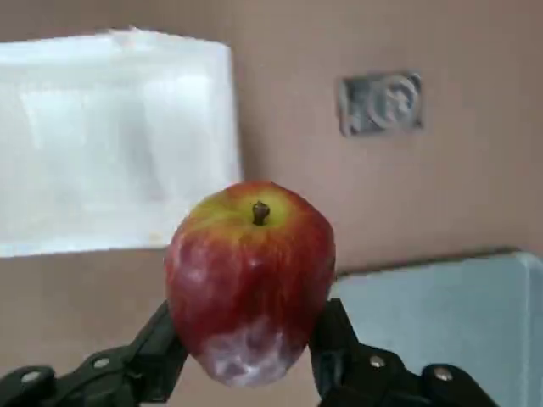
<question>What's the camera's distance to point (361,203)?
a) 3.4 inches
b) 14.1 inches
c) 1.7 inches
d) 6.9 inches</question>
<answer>b</answer>
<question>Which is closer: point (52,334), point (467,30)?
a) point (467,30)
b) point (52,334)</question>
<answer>a</answer>
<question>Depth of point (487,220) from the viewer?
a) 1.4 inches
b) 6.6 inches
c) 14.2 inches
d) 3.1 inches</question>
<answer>c</answer>
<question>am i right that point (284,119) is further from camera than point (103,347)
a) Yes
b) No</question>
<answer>b</answer>
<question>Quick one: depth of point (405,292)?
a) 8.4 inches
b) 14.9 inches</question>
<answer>b</answer>
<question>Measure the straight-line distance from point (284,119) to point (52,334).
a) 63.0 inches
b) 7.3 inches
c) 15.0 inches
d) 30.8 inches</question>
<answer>c</answer>
